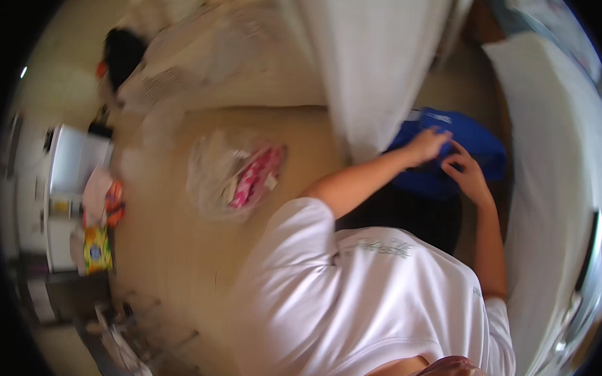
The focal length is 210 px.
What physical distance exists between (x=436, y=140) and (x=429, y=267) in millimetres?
265

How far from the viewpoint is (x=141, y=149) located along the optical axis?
42.55 inches

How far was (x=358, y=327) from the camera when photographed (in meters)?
0.144

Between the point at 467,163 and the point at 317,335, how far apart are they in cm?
40.6

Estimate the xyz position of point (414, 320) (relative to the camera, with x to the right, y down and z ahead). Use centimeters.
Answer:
(11.7, 13.9, 15.7)

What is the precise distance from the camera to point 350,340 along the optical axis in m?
0.135

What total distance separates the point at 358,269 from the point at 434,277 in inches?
4.28

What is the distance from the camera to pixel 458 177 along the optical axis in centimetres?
32.5

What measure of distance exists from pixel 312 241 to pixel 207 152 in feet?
2.279

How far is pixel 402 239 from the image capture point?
0.237 meters

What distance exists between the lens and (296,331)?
13.6cm

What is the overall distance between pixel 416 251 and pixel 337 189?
0.191 meters

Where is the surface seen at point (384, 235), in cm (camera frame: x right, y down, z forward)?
(11.1, 6.2, 25.3)

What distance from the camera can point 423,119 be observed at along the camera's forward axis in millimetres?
467

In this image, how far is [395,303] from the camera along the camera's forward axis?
0.169 meters

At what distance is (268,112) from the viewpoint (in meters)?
0.835

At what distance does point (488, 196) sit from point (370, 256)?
29.6 centimetres

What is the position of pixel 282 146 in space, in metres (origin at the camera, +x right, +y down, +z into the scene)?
(-0.078, -0.173, 0.853)
